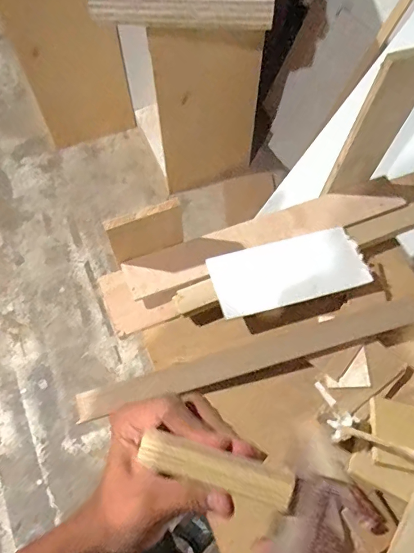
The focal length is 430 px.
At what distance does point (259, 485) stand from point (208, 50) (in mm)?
1299

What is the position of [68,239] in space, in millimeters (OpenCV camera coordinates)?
(-567, -151, 1755)

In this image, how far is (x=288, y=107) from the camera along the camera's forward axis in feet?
6.050

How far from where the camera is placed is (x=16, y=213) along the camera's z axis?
70.79 inches

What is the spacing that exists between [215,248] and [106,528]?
576 mm

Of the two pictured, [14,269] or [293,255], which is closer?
[293,255]

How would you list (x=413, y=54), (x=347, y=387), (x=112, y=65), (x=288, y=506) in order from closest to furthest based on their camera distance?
(x=288, y=506) < (x=413, y=54) < (x=347, y=387) < (x=112, y=65)

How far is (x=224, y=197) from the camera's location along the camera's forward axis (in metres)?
1.831

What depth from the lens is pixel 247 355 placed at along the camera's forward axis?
2.511 feet

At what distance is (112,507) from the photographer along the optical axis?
0.915 ft

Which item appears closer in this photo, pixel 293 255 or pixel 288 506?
pixel 288 506

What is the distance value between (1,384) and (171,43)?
1.261m

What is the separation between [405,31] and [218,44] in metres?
0.503

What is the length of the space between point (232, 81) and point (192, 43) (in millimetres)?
221

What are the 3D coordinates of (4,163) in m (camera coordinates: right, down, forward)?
(-0.913, -0.508, 1.924)

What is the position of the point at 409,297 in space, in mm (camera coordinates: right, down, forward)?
(372, 38, 785)

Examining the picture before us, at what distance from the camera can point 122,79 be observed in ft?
6.494

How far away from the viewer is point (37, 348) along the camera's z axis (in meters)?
1.576

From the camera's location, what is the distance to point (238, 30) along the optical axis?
1206 mm

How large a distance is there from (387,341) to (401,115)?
1.269ft

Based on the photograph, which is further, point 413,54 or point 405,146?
point 405,146

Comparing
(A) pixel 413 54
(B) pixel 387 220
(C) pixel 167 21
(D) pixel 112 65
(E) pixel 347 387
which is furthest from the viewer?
(D) pixel 112 65

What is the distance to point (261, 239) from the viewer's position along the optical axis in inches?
32.21
